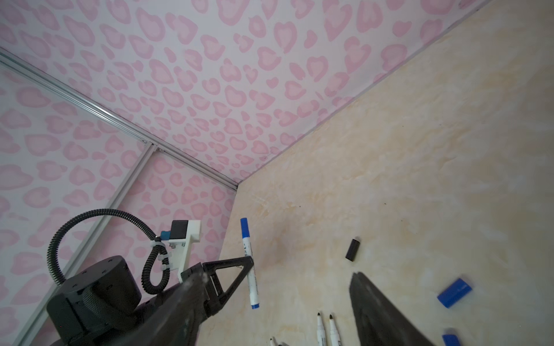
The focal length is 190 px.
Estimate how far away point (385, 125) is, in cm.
41.5
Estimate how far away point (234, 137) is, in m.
0.76
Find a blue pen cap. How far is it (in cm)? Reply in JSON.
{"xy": [458, 289], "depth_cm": 21.8}
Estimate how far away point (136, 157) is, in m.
0.76
